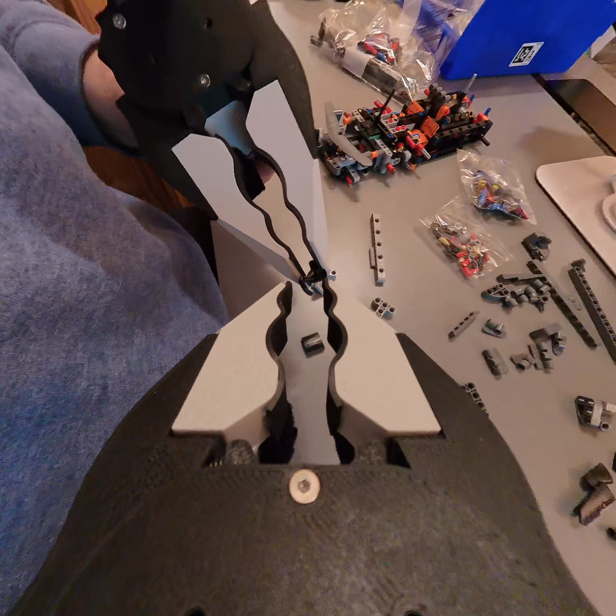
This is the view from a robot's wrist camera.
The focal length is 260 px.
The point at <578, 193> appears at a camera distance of 343 millimeters.
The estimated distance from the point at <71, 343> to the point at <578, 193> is 537 millimeters.
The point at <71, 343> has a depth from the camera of 97 millimeters.
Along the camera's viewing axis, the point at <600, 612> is 177 millimeters out.
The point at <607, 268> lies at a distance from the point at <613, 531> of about 268 millimeters.
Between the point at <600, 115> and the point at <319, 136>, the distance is 503 millimeters.
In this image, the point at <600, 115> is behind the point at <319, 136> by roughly 119 millimeters.
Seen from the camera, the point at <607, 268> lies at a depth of 301 millimeters.
